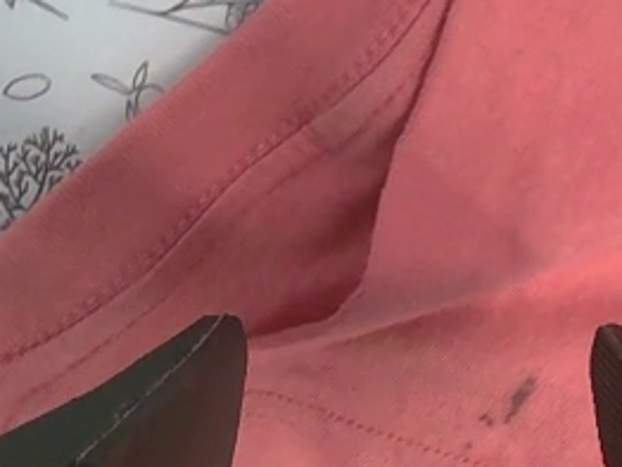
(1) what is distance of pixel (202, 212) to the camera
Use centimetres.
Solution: ~16.4 cm
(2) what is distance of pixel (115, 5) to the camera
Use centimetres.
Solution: ~15.5 cm
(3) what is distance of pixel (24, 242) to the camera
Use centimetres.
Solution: ~16.3 cm
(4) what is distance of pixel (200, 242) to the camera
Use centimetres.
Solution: ~16.7 cm
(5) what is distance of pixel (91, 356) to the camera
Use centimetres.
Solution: ~17.2 cm
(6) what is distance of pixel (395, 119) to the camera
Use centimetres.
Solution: ~16.1 cm
